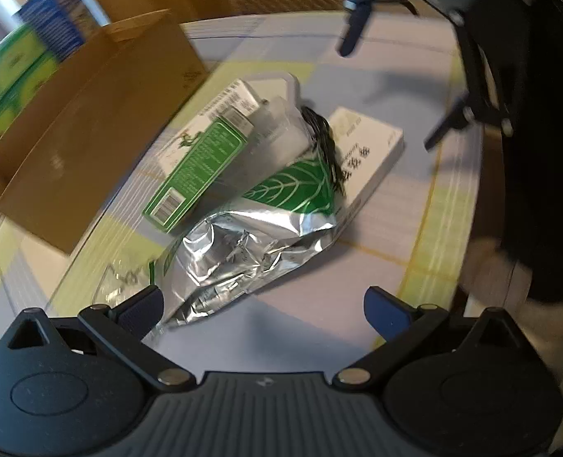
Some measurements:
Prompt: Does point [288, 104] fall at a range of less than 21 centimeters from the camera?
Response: nope

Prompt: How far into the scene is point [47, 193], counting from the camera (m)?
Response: roughly 0.276 meters

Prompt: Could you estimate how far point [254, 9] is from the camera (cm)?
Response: roughly 86.0 centimeters

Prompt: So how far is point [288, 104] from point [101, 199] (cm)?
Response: roughly 26.4 centimeters

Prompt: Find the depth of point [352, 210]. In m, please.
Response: roughly 0.244 meters

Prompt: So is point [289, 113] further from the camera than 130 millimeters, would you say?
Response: yep

